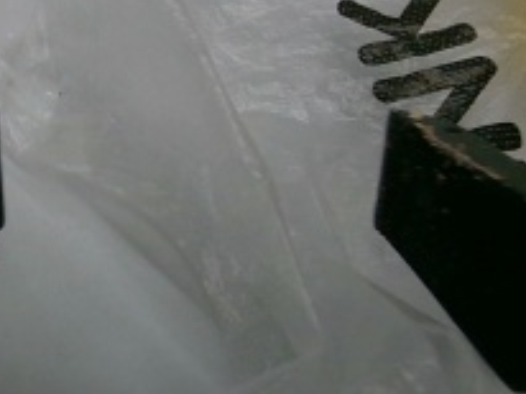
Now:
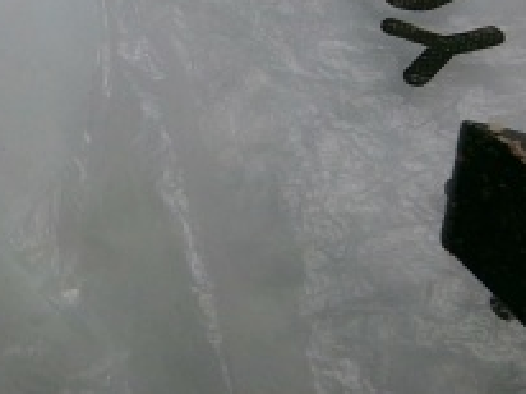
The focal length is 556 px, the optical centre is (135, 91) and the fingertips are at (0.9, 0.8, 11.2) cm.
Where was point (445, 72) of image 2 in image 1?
out of view
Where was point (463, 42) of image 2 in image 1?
out of view
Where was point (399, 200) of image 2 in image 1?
[298, 17]
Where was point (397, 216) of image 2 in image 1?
[296, 28]
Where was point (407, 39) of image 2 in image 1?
out of view
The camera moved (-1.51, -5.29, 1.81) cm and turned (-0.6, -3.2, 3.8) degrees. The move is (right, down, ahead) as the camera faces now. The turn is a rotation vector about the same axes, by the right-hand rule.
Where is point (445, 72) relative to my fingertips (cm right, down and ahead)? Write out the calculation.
In image 1: out of view, so can't triangulate
Estimated depth ≈ 14.6 cm
Right of the camera = (x − centre x) × depth ÷ focal length = (445 − 135) × 14.6 ÷ 556 = 8.1 cm
Down from the camera = (y − centre y) × depth ÷ focal length = (72 − 91) × 14.6 ÷ 556 = -0.5 cm
From the fingertips = (right, down, depth) − fingertips = (8.1, -0.5, 14.6) − (0.9, 0.8, 11.2) = (7.2, -1.3, 3.4) cm
Between the fingers? no
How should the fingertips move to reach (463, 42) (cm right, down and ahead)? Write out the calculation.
In image 1: out of view, so can't triangulate
Estimated depth ≈ 14.9 cm
Right of the camera = (x − centre x) × depth ÷ focal length = (463 − 135) × 14.9 ÷ 556 = 8.8 cm
Down from the camera = (y − centre y) × depth ÷ focal length = (42 − 91) × 14.9 ÷ 556 = -1.3 cm
From the fingertips = (right, down, depth) − fingertips = (8.8, -1.3, 14.9) − (0.9, 0.8, 11.2) = (7.9, -2.1, 3.7) cm
Between the fingers? no
